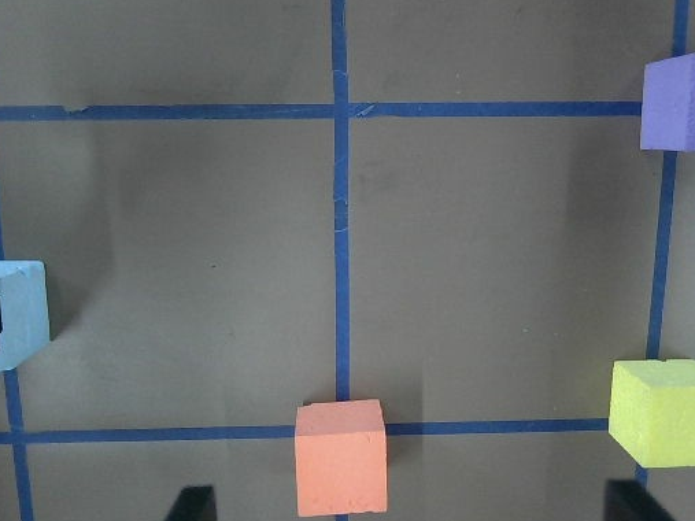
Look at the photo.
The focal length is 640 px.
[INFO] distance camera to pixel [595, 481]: 500 mm
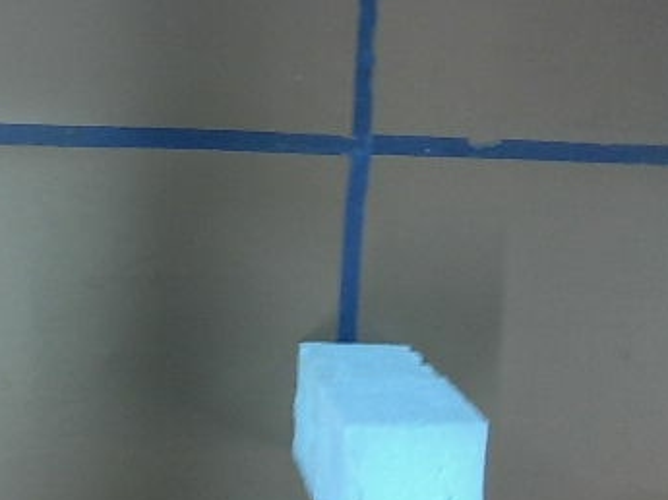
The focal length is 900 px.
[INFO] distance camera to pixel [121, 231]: 432 mm
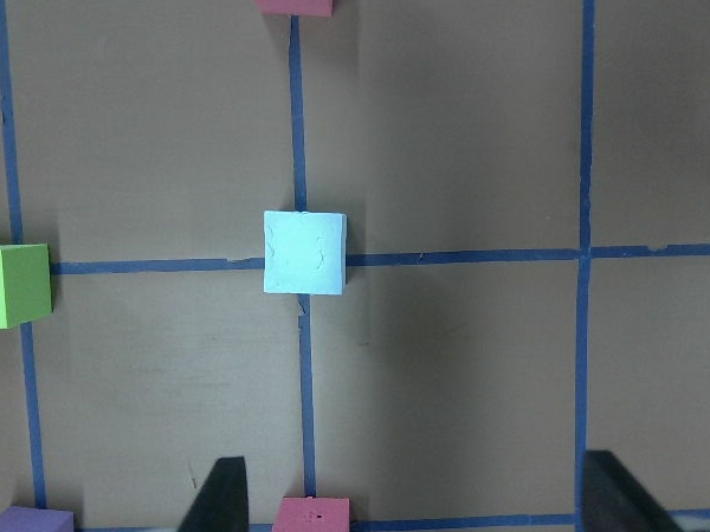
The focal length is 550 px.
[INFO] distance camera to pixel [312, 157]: 461 mm
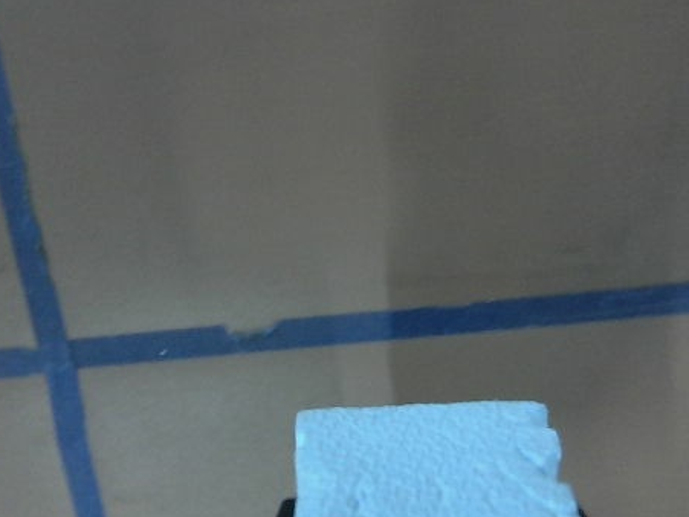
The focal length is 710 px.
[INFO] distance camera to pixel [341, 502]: 137 mm
